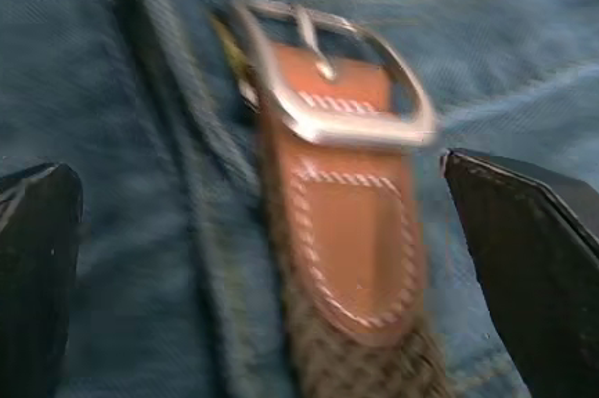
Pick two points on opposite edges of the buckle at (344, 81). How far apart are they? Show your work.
Physical size ≈ 4.0 cm
Endpoints: (252, 64), (429, 98)
Size in the image = √((429 − 252)² + (98 − 64)²) = 180 px
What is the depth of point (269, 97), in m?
0.11
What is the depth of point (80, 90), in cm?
12.5
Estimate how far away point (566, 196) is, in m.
0.07
